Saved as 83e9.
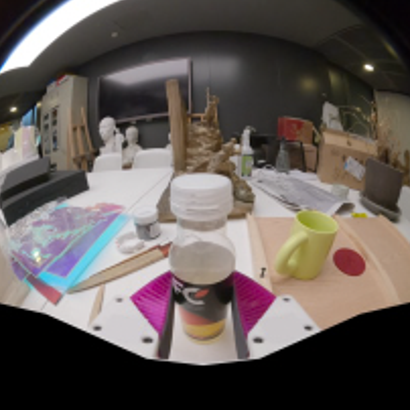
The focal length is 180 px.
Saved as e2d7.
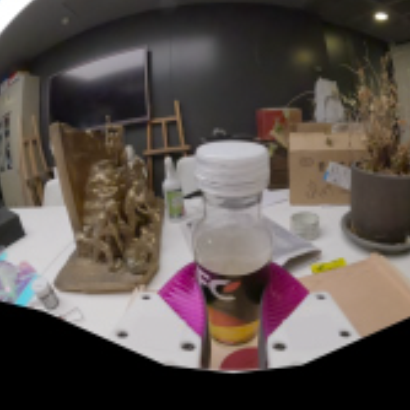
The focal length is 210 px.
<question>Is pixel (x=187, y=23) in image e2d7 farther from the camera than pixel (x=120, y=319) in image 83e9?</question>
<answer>yes</answer>
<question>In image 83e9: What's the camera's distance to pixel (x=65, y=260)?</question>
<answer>23.0 cm</answer>
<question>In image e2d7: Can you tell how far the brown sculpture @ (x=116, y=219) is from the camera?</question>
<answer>49.2 cm</answer>
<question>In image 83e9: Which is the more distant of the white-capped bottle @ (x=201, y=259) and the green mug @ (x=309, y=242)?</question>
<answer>the green mug</answer>
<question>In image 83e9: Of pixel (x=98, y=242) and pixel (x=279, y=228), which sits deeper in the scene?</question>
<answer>pixel (x=279, y=228)</answer>
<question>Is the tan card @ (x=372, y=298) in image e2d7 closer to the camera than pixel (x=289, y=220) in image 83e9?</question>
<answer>yes</answer>
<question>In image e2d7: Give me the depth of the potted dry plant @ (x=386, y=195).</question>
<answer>35.5 cm</answer>
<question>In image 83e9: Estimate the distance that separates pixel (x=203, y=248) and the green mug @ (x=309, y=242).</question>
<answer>19.6 cm</answer>
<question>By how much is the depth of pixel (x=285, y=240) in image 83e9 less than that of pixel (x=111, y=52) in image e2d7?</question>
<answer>158.0 cm</answer>
